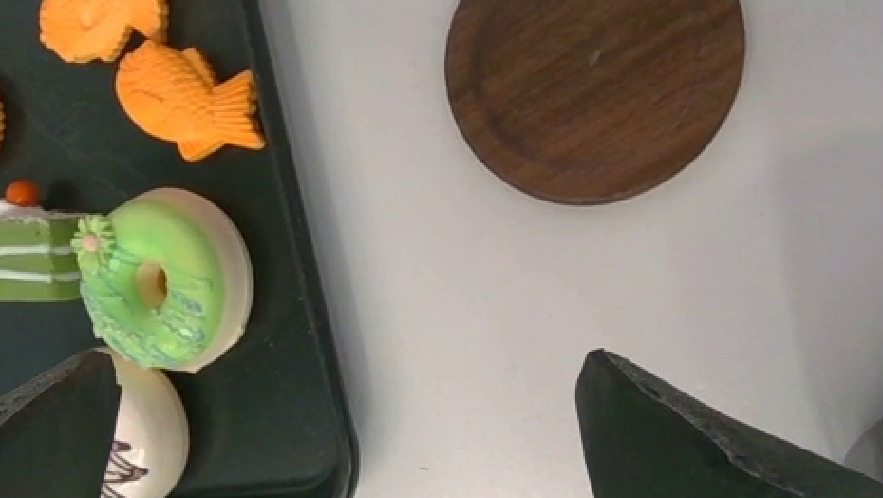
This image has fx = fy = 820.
[request] To keep clear of the green doughnut, should the operator jog the gripper to the left or right, as seen in the camera image?
(A) left
(B) right
[reply] (B) right
[request] Were the green doughnut moved across to the gripper's other side, would it appear left of the gripper in the image?
(A) no
(B) yes
[reply] (A) no
